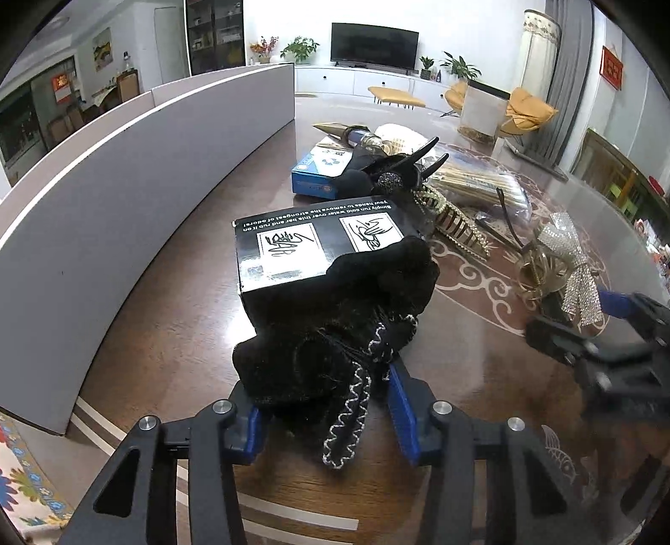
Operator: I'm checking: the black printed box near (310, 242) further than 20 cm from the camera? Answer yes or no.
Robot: no
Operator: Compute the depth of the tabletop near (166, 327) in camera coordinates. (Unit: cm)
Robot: 13.0 cm
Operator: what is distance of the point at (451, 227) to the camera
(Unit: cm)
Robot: 18.9 cm
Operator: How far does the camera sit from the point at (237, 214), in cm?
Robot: 20.5 cm
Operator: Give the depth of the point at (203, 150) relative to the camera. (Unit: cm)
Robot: 19.6 cm
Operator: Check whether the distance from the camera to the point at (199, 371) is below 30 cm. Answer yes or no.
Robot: yes
